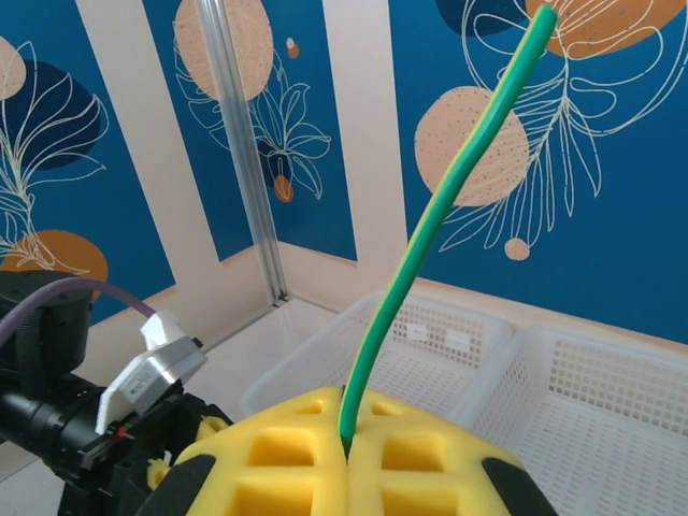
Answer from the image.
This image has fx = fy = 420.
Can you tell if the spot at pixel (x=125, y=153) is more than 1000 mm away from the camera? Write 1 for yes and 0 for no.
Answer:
0
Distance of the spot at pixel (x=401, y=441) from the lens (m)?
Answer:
0.072 m
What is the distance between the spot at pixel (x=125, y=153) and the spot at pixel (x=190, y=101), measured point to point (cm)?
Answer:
16.6 cm
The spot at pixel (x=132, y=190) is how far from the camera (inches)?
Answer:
30.2 in
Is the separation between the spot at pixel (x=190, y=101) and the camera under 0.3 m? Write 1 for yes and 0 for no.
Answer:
0
